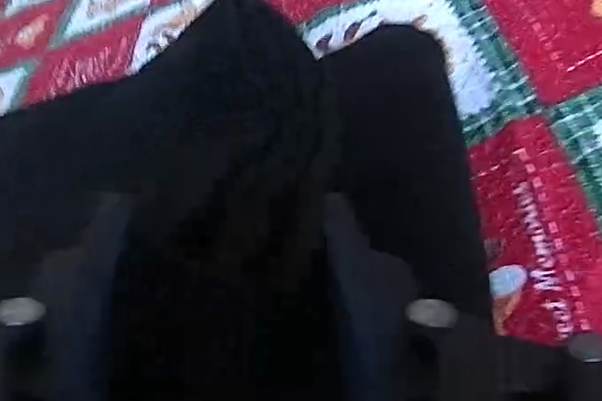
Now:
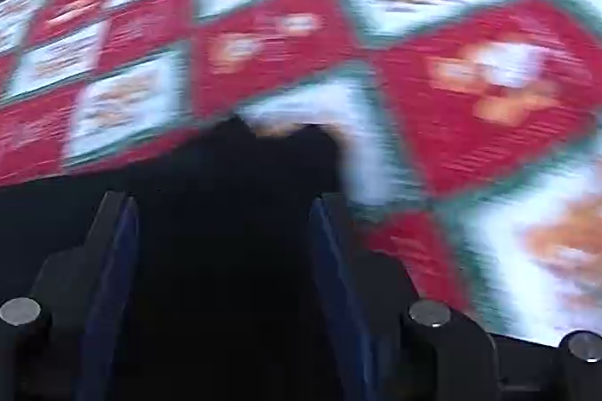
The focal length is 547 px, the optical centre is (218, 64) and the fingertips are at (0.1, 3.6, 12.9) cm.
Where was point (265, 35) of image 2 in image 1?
out of view
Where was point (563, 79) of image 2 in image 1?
out of view
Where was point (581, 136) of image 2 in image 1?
out of view
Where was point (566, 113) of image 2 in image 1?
out of view
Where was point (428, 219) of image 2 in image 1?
[536, 126]
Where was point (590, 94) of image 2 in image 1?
out of view
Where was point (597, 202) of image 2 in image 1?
out of view
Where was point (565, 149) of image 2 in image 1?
out of view
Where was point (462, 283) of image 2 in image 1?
[580, 198]
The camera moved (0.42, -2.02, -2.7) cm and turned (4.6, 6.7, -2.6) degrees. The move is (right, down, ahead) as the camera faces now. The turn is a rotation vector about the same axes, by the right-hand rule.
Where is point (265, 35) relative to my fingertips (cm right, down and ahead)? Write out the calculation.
Match in image 1: out of view, so can't triangulate
Depth by eye: about 32.2 cm
Right of the camera = (x - centre x) * depth / focal length = (265 - 218) * 32.2 / 547 = 2.8 cm
Down from the camera = (y - centre y) * depth / focal length = (35 - 64) * 32.2 / 547 = -1.7 cm
From the fingertips = (right, down, depth) - fingertips = (2.8, -1.7, 32.2) - (0.1, 3.6, 12.9) = (2.7, -5.3, 19.3) cm
Between the fingers? no
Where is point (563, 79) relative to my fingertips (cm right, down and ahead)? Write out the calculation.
Match in image 1: out of view, so can't triangulate
Depth by eye: about 18.9 cm
Right of the camera: about 13.9 cm
Down from the camera: about 0.6 cm
From the fingertips = (right, down, depth) - fingertips = (13.9, 0.6, 18.9) - (0.1, 3.6, 12.9) = (13.8, -3.0, 6.0) cm
Between the fingers? no
